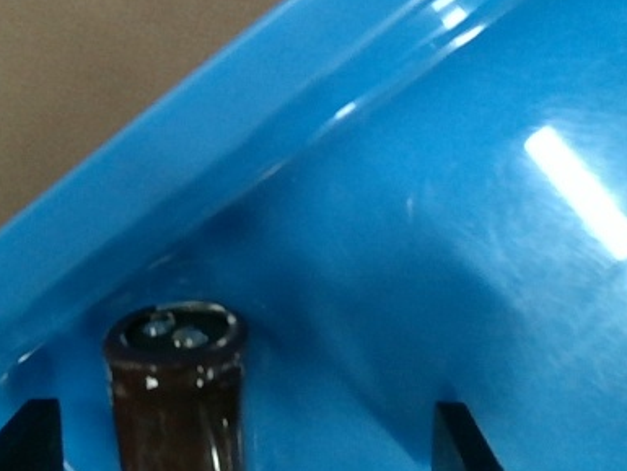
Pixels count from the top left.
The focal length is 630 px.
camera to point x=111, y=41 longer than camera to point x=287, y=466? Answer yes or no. no
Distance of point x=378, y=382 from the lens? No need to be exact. 15cm
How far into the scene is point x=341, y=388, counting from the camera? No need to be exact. 15cm
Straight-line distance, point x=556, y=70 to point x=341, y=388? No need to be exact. 8cm
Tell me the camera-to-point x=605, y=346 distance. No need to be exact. 14cm
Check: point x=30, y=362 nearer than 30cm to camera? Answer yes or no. yes
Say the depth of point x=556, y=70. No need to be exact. 12cm
